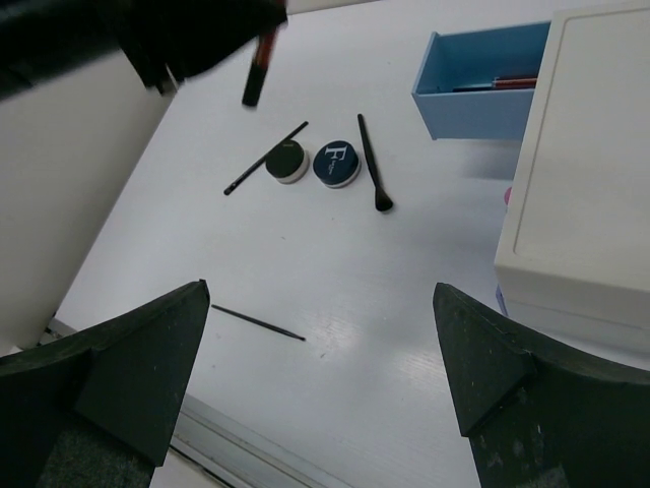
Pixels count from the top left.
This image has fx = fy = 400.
Checking the point at (469, 379) against the point at (96, 193), the farther from the camera turns out to be the point at (96, 193).
The camera sees the point at (269, 146) at a depth of 0.65 metres.
Of the point at (122, 256) and the point at (228, 353), the one farther from the camera is the point at (122, 256).
The distance between the lens and the point at (353, 204) is 0.53 metres.
From the point at (269, 146) to the point at (111, 408) it is 0.60 metres.
The point at (111, 408) is at a depth of 0.09 metres.
